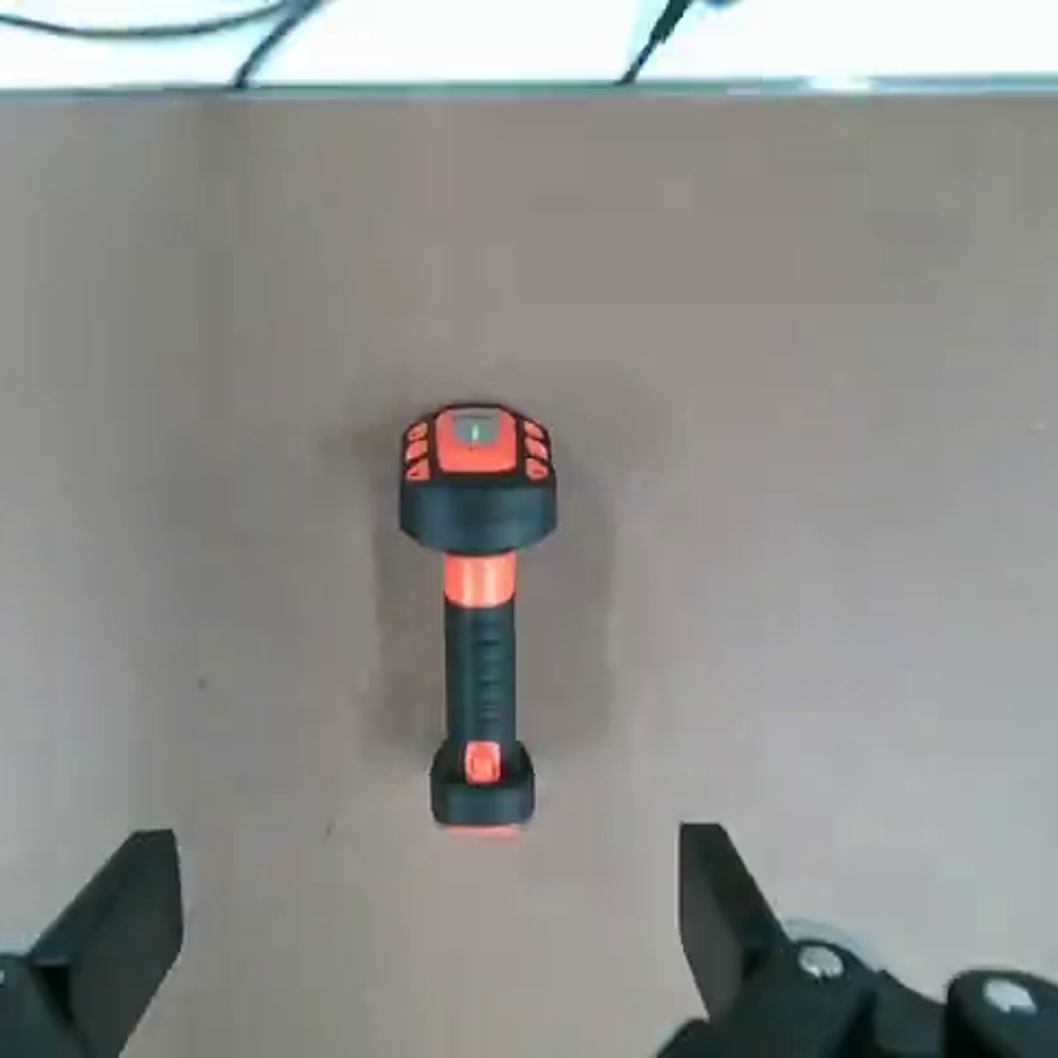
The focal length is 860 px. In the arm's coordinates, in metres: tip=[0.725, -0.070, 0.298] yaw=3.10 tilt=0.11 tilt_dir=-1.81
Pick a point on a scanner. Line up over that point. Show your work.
Scanner: at (477, 607)
Going straight down, the gripper lands at: (455, 651)
Offset right in the picture ≈ 0.009 m
Offset up in the picture ≈ 0.020 m
Picture right, in the arm's axes = (cos(yaw), sin(yaw)) = (cos(3.10), sin(3.10)) = (-0.999, 0.042)
Picture up, in the arm's axes = (-sin(yaw), cos(yaw)) = (-0.042, -0.999)
Move = offset right × picture right + offset up × picture up = 0.009 × (-0.999, 0.042) + 0.020 × (-0.042, -0.999) = (-0.010, -0.020) m
New position = tip + move = (0.725, -0.070) + (-0.010, -0.020) = (0.715, -0.090) m
Distance to move = √((-0.010)² + (-0.020)²) = 0.022 m
Lined up already (within 0.02 m)? 0.022 ≥ 0.02, so no
